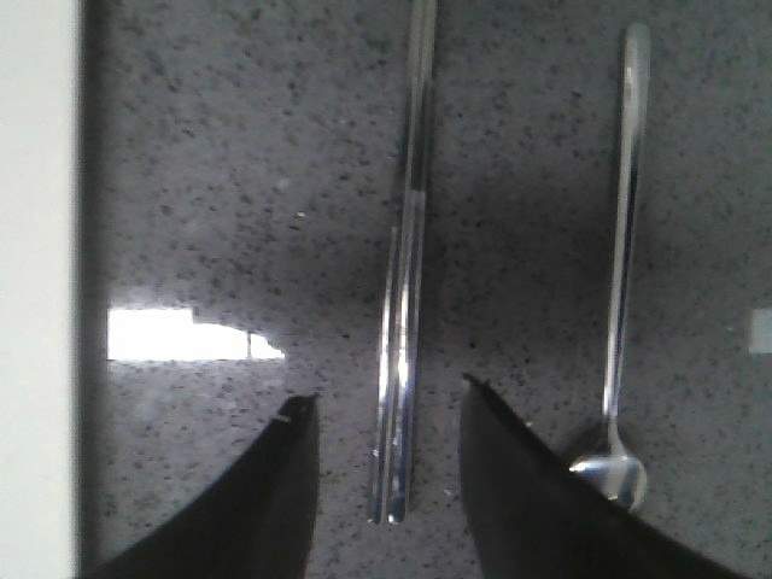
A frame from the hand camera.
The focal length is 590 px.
How far is it from the fingertips to the silver utensil handle near <636, 36>? No need to be exact. -> 16 cm.
